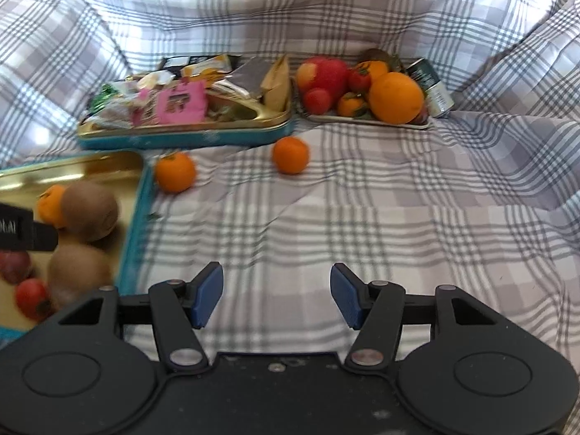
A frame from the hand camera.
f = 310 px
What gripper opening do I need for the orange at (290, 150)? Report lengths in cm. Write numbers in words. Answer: four centimetres
